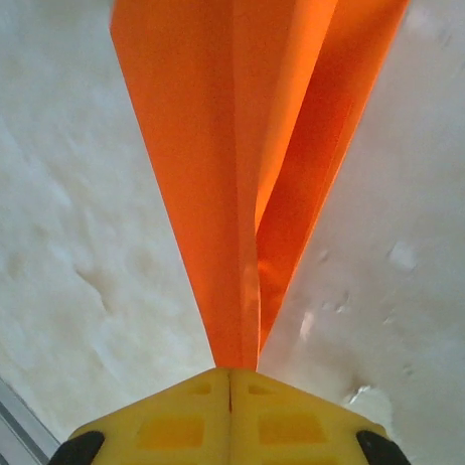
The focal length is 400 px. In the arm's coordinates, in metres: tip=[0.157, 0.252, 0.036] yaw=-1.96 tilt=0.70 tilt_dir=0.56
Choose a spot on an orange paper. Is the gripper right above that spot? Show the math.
Orange paper: at (249, 87)
Where the gripper would land: (282, 353)
Offset right in the image ~ -0.009 m
Offset up in the image ~ 0.077 m
Image right, in the arm's axes = (cos(yaw), sin(yaw)) = (cos(-1.96), sin(-1.96)) = (-0.379, -0.925)
Image up, in the arm's axes = (-sin(yaw), cos(yaw)) = (0.925, -0.379)
Move = offset right * image right + offset up * image up = -0.009 * (-0.379, -0.925) + 0.077 * (0.925, -0.379) = (0.075, -0.021) m
Target = tip + move = (0.157, 0.252) + (0.075, -0.021) = (0.232, 0.231) m
Length of the move = sqrt(0.075**2 + (-0.021)**2) = 0.078 m
Lined up (within 0.02 m)? 0.078 >= 0.02, so no
